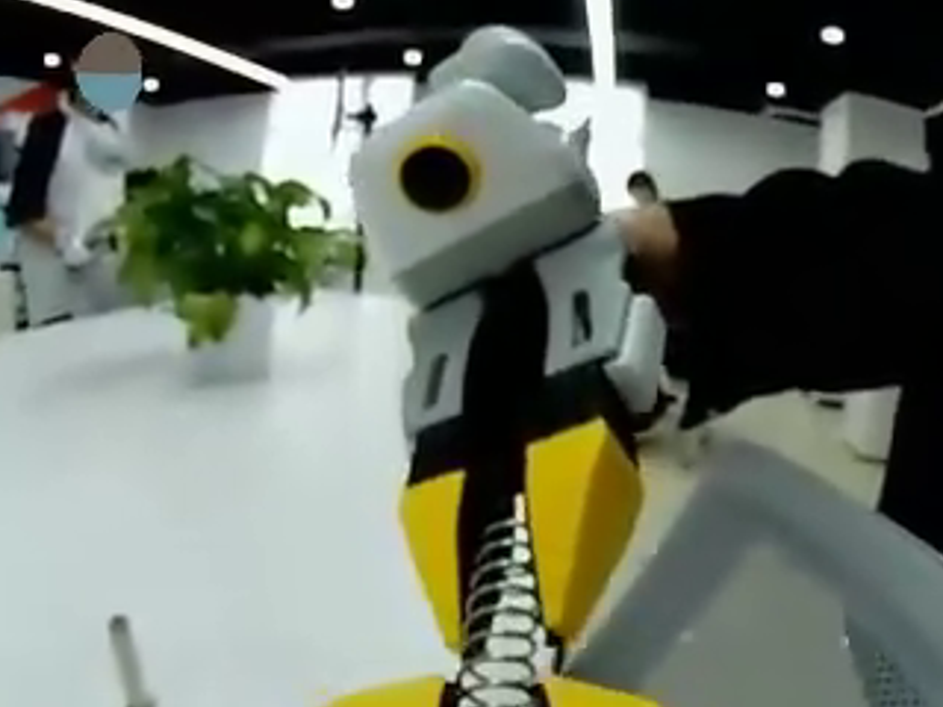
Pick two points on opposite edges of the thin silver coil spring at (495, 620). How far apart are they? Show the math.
Real span ≈ 1.7 cm
Edge pixels: (462, 618), (545, 625)
Apparent span = √((545 − 462)² + (625 − 618)²) = 83 px
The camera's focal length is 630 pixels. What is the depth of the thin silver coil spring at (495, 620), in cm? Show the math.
Distance from the camera = focal length × real span / apparent span = 630 × 1.7 / 83 = 12.9 cm
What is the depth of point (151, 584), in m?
0.35
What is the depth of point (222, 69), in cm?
463.0
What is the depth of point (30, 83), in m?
3.81
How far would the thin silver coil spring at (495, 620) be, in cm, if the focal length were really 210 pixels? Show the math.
Distance from the camera = focal length × real span / apparent span = 210 × 1.7 / 83 = 4.3 cm
